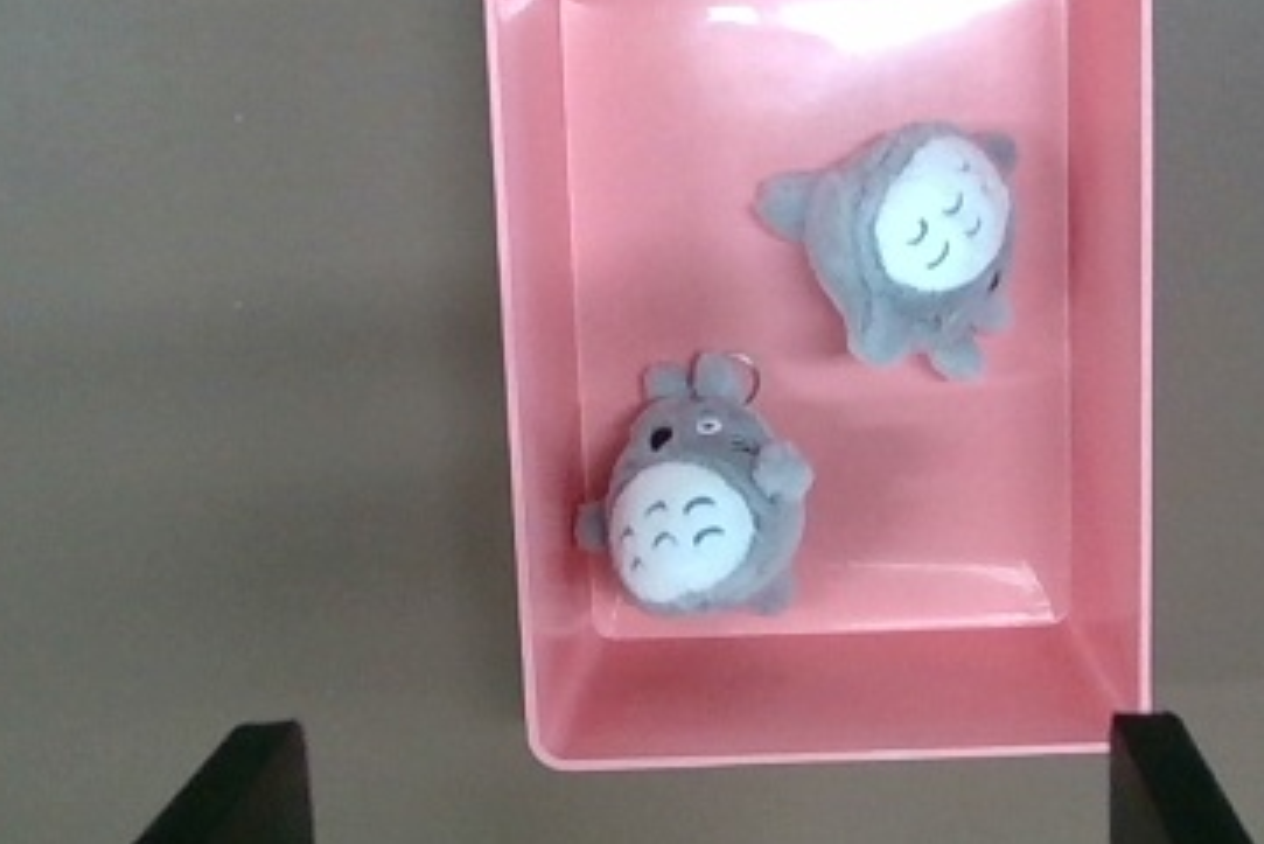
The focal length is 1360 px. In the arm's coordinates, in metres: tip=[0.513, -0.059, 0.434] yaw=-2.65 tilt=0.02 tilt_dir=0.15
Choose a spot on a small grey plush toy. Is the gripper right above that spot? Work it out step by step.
Small grey plush toy: at (702, 520)
Spot straight below the gripper: (780, 272)
Offset right in the image ≈ -0.031 m
Offset up in the image ≈ -0.090 m
Image right, in the arm's axes = (cos(yaw), sin(yaw)) = (cos(-2.65), sin(-2.65)) = (-0.882, -0.472)
Image up, in the arm's axes = (-sin(yaw), cos(yaw)) = (0.472, -0.882)
Move = offset right · image right + offset up · image up = -0.031 · (-0.882, -0.472) + (-0.090) · (0.472, -0.882) = (-0.015, 0.094) m
Target = tip + move = (0.513, -0.059) + (-0.015, 0.094) = (0.498, 0.035) m
Length of the move = √((-0.015)² + 0.094²) = 0.095 m
Lined up (within 0.02 m)? 0.095 ≥ 0.02, so no
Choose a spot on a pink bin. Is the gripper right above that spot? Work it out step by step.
Pink bin: at (677, 64)
Spot straight below the gripper: (780, 272)
Offset right in the image ≈ -0.043 m
Offset up in the image ≈ 0.091 m
Image right, in the arm's axes = (cos(yaw), sin(yaw)) = (cos(-2.65), sin(-2.65)) = (-0.882, -0.472)
Image up, in the arm's axes = (-sin(yaw), cos(yaw)) = (0.472, -0.882)
Move = offset right · image right + offset up · image up = -0.043 · (-0.882, -0.472) + 0.091 · (0.472, -0.882) = (0.081, -0.060) m
Target = tip + move = (0.513, -0.059) + (0.081, -0.060) = (0.594, -0.119) m
Length of the move = √(0.081² + (-0.060)²) = 0.101 m
Lined up (within 0.02 m)? 0.101 ≥ 0.02, so no
